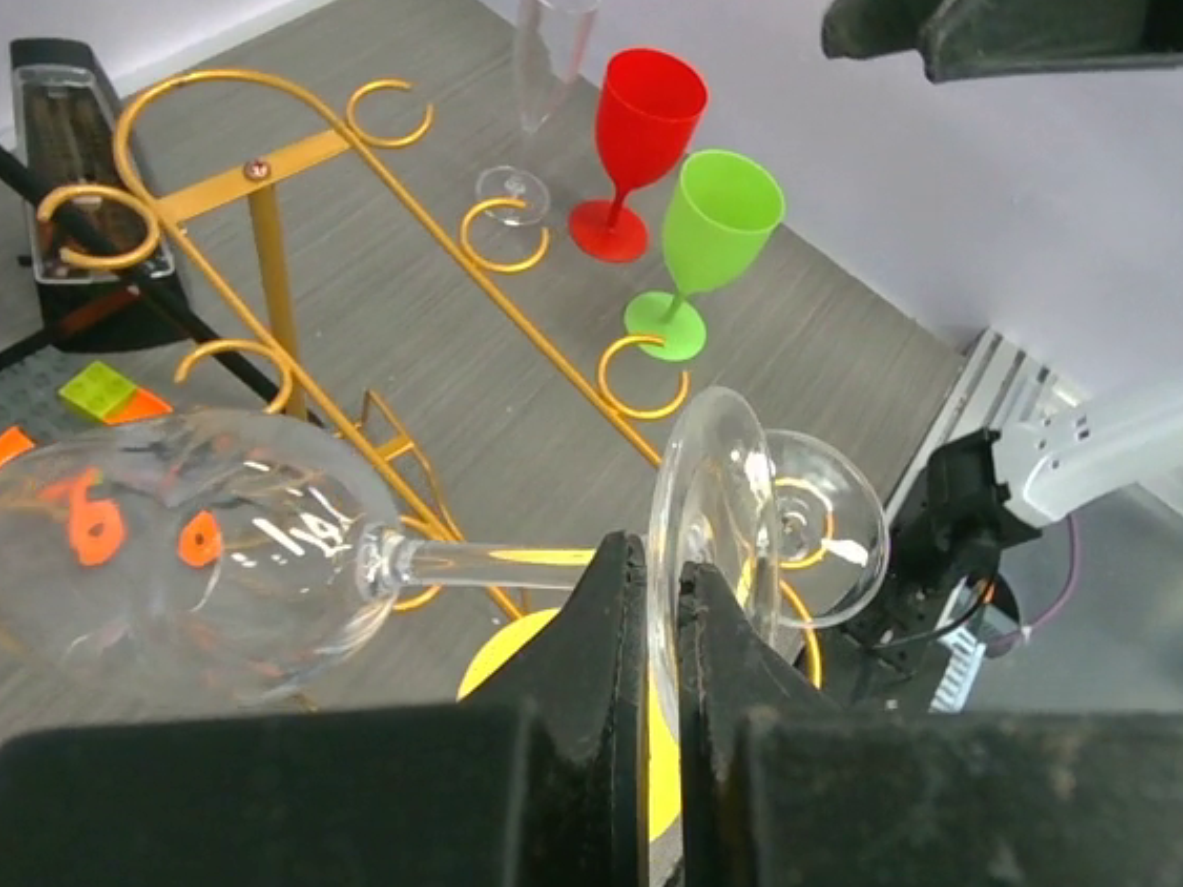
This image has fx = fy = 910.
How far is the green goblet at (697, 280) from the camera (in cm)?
77.5
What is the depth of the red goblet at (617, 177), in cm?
78.2
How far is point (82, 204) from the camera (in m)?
0.54
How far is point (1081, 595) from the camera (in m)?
0.81
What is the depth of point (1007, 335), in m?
0.94
